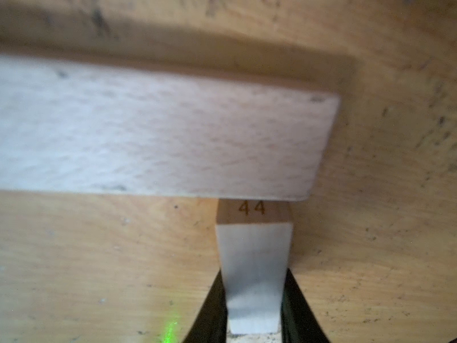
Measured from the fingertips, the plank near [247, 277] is 2.9 cm away.
